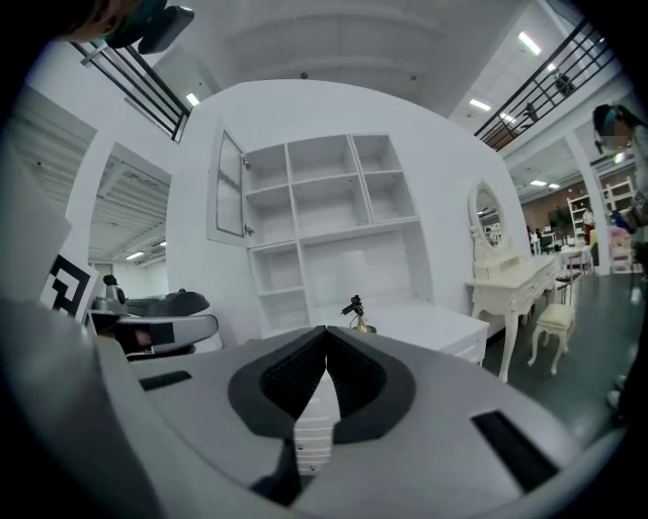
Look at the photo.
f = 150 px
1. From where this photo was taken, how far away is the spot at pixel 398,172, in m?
The depth is 0.805 m.
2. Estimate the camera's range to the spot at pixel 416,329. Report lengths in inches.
Somewhere near 22.3 in.
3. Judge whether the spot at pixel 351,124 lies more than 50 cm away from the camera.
Yes
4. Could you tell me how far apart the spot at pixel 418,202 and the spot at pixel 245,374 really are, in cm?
I get 129.2 cm.
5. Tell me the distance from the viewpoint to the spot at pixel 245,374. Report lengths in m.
Roughly 0.050 m.
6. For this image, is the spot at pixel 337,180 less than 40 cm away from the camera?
No
